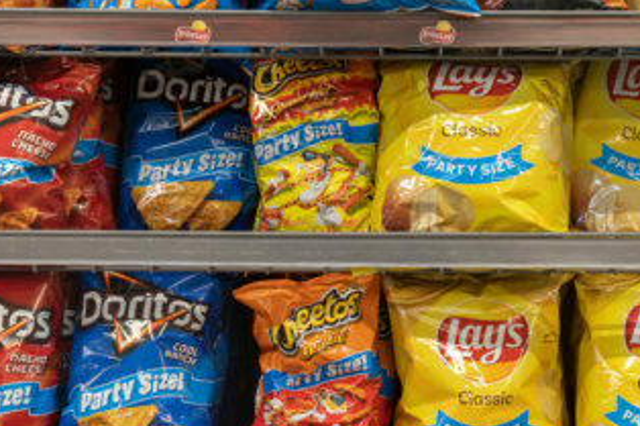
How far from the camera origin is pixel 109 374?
1755mm

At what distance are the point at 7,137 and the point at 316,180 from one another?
1.80 feet

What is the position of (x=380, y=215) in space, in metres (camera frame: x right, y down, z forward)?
(0.11, 0.00, 1.67)

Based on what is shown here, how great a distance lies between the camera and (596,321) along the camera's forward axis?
1.70 meters

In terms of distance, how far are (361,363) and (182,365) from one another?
33cm

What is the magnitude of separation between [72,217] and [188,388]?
0.39 m

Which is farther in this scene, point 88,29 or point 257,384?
point 257,384

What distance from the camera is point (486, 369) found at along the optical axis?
1675 mm

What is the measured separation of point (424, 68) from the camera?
1698mm

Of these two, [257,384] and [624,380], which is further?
[257,384]

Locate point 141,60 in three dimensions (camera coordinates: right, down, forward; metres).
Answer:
(-0.36, -0.31, 1.94)

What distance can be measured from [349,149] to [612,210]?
1.65 feet

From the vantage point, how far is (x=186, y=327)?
5.85 ft

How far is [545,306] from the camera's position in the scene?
1.70 metres

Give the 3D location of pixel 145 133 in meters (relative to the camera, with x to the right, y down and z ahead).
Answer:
(-0.34, -0.16, 1.86)

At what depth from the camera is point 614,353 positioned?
1676mm

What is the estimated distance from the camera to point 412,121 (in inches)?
65.9

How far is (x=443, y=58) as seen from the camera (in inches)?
65.4

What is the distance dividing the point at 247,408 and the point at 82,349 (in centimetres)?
42

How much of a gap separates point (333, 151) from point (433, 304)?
0.34 metres
